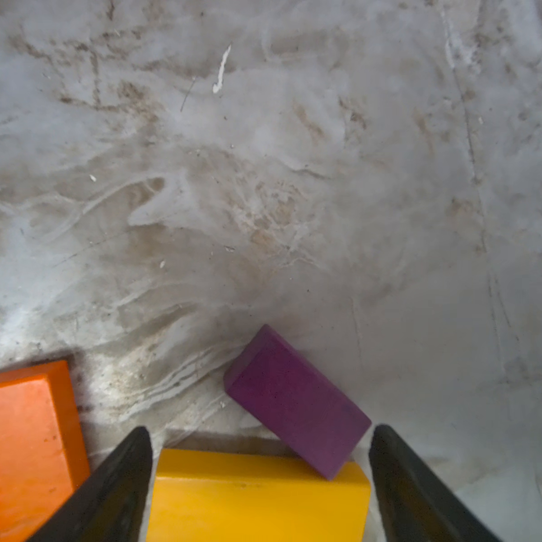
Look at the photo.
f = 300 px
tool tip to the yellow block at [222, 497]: 4.5 cm.
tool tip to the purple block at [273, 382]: 2.6 cm.
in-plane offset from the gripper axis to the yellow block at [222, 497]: 1.7 cm to the left; 4.1 cm down.
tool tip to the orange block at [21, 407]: 8.6 cm.
